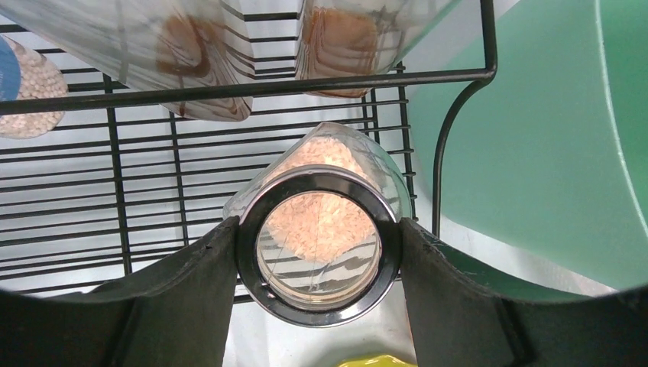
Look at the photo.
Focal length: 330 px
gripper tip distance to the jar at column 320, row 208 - 15 millimetres
